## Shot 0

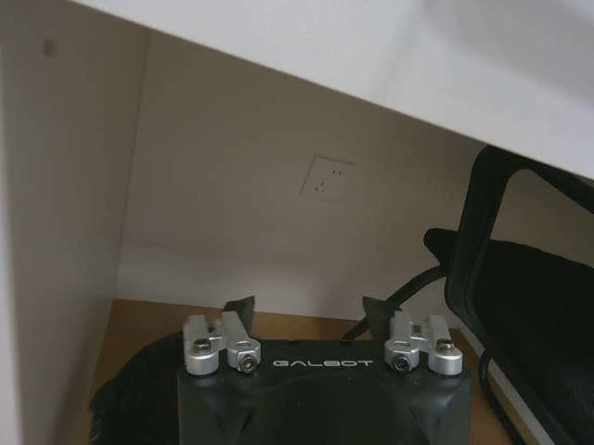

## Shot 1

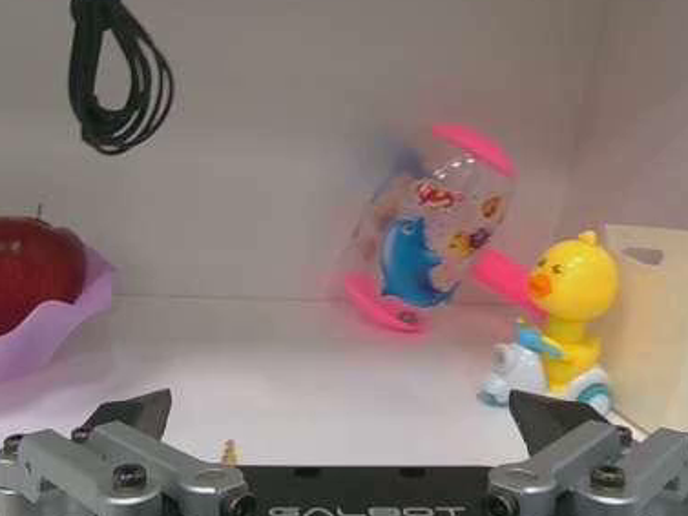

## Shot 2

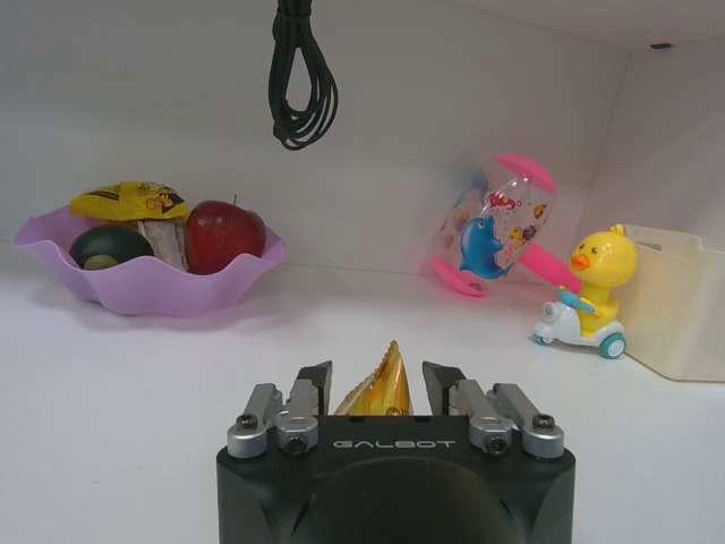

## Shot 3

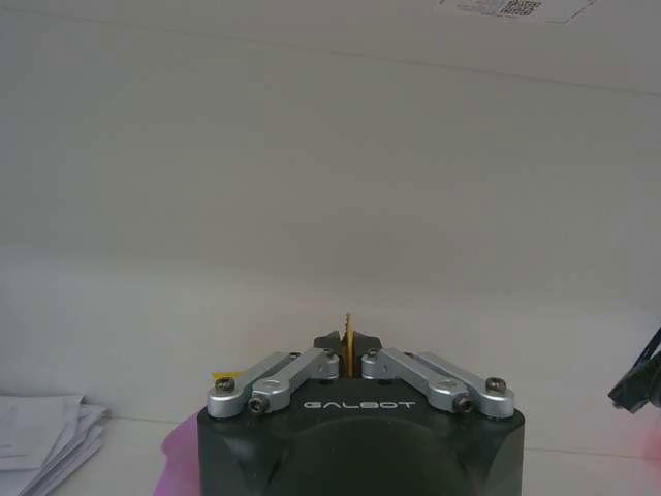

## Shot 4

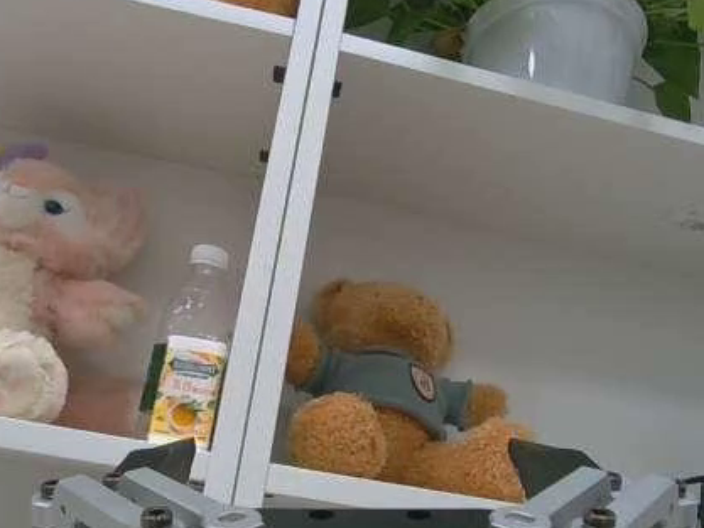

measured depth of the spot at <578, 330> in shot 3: 39.5 centimetres
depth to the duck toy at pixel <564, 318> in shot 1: 47.9 centimetres
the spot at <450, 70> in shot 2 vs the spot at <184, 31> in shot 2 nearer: the spot at <184, 31> in shot 2
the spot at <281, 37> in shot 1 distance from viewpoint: 56.4 centimetres
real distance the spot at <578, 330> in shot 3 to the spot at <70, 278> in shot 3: 49.0 centimetres
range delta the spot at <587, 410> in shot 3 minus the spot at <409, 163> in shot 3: 6.3 centimetres
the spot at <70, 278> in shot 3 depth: 37.2 centimetres
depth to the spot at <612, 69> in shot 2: 58.5 centimetres
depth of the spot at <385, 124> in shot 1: 61.8 centimetres
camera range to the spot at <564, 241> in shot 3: 37.7 centimetres
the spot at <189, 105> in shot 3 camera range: 33.4 centimetres
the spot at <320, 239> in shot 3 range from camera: 37.2 centimetres
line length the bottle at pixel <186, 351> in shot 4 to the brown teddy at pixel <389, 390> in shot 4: 18.3 centimetres
